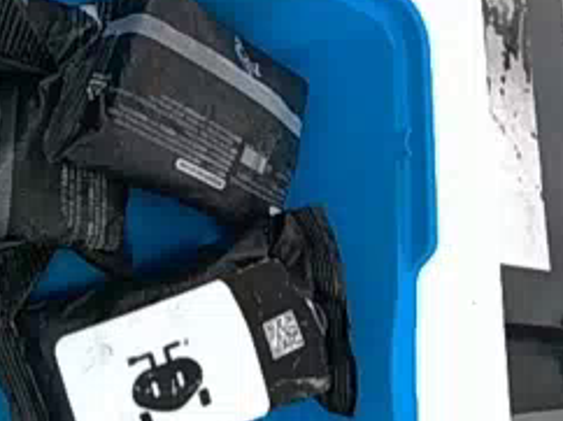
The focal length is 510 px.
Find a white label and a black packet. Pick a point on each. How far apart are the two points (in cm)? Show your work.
White label: pixel (170, 345), depth ≈ 17.0 cm
Black packet: pixel (177, 115), depth ≈ 17.4 cm
Gap across the image ≈ 7.8 cm
Depth gap = 17.4 − 17.0 = 0.4 cm
Straight-line distance = √(gap across the image² + depth gap²) = √(7.8² + 0.4²) = 7.8 cm
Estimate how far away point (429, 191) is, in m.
0.209
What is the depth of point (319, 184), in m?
0.241
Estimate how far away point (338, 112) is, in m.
0.243
